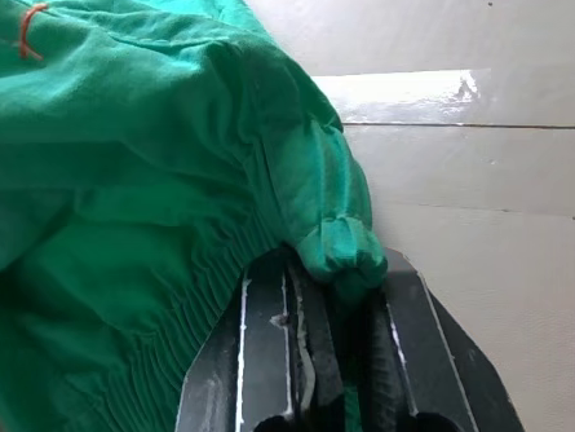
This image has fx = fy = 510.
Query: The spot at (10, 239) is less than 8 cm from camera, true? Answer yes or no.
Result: No
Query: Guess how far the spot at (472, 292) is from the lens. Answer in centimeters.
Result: Somewhere near 15.1 cm.
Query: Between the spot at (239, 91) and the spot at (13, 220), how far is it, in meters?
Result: About 0.081 m, straight-line.
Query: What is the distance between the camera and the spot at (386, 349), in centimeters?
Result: 6.7 cm.
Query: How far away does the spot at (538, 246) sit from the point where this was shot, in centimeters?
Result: It's 14.8 cm away.
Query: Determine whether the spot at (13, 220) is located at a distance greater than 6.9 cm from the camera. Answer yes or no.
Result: Yes
